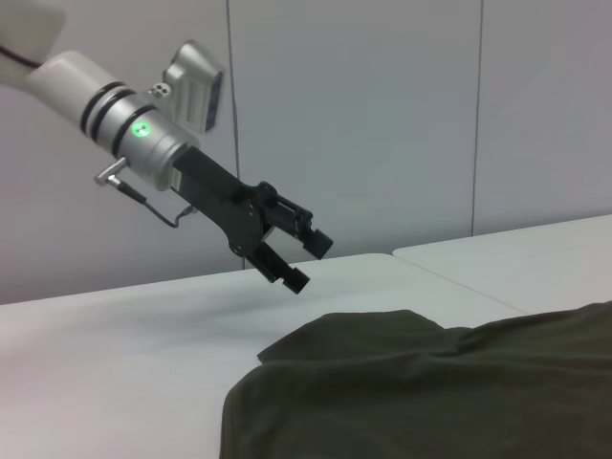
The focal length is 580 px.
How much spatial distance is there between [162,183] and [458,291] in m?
0.386

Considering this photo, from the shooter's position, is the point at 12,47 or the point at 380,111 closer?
the point at 12,47

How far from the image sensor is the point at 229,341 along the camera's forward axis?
58.3 centimetres

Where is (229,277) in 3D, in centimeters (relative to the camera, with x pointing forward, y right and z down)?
(79.1, -11.3, 6.5)

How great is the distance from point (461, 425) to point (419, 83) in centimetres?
61.3

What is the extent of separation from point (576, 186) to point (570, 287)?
419 millimetres

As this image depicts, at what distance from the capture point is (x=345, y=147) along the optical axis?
0.885 m

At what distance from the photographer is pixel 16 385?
19.88 inches

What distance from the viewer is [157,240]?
81.8 cm

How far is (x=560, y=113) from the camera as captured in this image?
1.007 meters

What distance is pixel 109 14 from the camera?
0.729 m

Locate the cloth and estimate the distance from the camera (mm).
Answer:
[430, 392], 455 mm

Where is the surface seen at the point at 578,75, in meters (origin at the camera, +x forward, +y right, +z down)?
(0.999, 0.454, -0.266)

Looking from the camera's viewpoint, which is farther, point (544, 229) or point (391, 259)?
point (544, 229)

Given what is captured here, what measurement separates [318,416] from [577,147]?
0.816 m

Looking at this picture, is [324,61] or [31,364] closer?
[31,364]

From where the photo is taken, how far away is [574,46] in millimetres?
981

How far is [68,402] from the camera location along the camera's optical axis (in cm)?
47.5
